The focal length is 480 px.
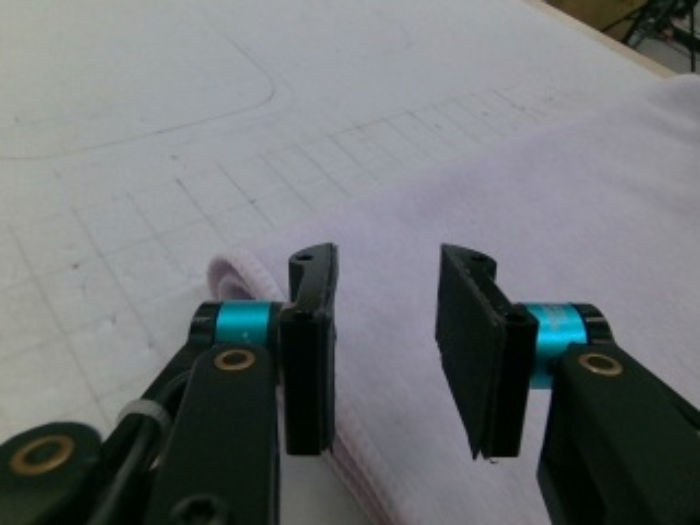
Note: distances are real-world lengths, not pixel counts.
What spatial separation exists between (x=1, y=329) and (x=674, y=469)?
0.514ft

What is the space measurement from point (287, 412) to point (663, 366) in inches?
6.56

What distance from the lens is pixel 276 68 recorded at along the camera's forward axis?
0.868ft

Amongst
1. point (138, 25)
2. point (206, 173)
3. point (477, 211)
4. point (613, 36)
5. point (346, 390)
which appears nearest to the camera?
point (346, 390)

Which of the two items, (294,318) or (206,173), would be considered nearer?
(294,318)

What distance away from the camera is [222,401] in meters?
0.061

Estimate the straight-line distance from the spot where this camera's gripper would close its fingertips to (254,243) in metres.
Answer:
0.070

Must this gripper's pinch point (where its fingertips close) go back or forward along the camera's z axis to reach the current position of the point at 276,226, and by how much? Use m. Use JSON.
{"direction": "forward", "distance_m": 0.070}

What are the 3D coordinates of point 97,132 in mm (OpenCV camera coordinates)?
(-106, -55, 196)

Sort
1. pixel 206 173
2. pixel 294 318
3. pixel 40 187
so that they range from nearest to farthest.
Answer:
pixel 294 318
pixel 40 187
pixel 206 173

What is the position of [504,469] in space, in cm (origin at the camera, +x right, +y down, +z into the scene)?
(4.2, 5.6, 12.9)

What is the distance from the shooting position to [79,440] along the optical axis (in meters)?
0.056

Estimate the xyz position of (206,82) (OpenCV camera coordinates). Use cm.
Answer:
(-7.3, -9.2, 24.0)

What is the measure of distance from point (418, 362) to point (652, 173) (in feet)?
0.684

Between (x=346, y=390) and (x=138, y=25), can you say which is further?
(x=138, y=25)

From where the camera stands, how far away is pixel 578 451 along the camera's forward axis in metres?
0.068

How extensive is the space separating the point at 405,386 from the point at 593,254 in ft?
0.409

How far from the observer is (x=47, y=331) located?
0.135m

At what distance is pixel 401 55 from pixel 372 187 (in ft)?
0.474

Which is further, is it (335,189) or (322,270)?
(335,189)

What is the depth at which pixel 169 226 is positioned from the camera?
17.1 cm

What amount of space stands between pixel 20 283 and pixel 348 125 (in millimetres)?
161

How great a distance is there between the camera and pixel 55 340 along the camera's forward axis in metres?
0.134

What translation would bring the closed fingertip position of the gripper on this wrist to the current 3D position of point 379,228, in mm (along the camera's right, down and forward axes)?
(4, -21, 81)

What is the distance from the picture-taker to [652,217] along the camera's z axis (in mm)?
246

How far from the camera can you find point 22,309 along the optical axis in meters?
0.137

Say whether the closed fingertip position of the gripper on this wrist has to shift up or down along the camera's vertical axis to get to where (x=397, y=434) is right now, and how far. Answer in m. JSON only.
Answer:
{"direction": "down", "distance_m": 0.039}
